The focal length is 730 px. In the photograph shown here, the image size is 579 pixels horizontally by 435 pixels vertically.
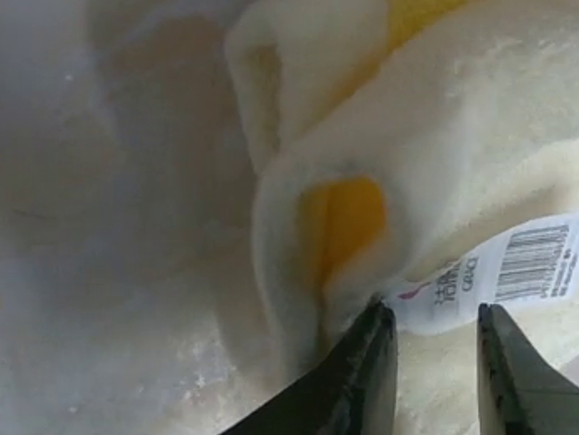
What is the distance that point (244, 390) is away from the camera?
14.8 centimetres

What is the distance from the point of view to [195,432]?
0.482 ft

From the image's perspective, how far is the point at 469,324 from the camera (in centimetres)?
14.9

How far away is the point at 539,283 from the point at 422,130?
67 mm

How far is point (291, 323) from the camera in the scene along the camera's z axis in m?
0.126

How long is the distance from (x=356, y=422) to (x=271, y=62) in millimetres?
53

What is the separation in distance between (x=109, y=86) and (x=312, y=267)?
42 millimetres

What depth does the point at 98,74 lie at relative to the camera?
101 mm

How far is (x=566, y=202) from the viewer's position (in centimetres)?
14.5

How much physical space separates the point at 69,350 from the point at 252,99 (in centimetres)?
4.9

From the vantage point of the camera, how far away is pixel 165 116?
0.109m

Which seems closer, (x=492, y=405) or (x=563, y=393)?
(x=563, y=393)

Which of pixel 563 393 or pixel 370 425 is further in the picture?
pixel 370 425

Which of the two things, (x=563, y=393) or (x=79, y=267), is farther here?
(x=79, y=267)

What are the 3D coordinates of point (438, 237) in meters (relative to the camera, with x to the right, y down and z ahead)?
(0.025, 0.003, 0.121)

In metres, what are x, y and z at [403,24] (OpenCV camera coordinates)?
(0.017, -0.029, 0.107)

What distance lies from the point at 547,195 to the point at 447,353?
0.130 ft

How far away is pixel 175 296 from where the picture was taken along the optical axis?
0.127m

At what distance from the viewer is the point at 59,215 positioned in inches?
4.29

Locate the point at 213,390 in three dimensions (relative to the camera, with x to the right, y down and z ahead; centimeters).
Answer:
(-1.4, 3.3, 14.4)

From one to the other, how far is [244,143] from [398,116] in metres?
0.027
